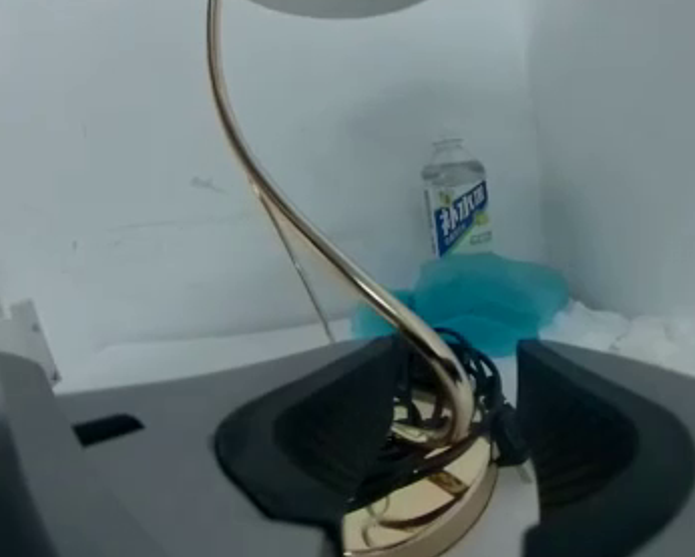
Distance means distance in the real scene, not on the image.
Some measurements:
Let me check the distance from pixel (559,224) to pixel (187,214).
about 41.1 cm
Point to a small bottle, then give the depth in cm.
(456,202), 26.2 cm
